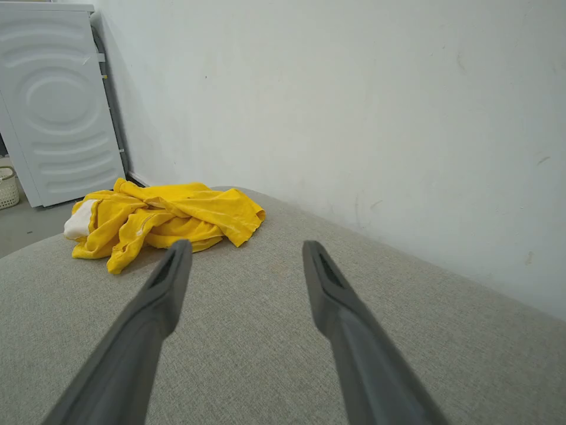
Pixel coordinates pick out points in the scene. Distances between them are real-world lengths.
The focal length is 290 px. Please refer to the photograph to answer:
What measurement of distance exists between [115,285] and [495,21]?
0.54 m

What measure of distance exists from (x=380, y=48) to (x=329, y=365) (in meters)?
0.45

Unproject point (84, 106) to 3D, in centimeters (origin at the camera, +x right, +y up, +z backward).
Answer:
(-96.4, 51.7, -130.3)

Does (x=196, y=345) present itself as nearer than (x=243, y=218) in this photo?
Yes

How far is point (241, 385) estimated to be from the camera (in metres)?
0.21

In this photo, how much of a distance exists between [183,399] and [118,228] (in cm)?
23.6

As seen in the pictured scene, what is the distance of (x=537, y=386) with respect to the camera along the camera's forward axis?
0.746 feet

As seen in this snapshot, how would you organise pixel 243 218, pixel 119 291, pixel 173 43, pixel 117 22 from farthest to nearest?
pixel 117 22, pixel 173 43, pixel 243 218, pixel 119 291

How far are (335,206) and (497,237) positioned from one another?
10.78 inches

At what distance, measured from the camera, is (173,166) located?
118.6cm

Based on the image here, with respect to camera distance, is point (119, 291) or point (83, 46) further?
point (83, 46)

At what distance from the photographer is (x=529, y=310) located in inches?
12.37

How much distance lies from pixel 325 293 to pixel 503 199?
432mm

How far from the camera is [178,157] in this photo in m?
1.11

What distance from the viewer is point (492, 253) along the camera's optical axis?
446 millimetres

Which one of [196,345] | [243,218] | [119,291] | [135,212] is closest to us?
[196,345]

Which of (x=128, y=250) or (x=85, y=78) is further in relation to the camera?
(x=85, y=78)

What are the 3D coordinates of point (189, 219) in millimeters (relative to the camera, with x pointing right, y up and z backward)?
(-128, -9, -388)

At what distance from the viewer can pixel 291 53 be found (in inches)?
22.90

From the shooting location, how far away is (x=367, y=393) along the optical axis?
0.06m

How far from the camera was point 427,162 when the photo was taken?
469 millimetres

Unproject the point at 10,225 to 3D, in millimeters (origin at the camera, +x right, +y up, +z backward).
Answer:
(-1290, -61, -1220)

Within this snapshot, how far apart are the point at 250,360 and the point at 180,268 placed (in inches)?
6.50
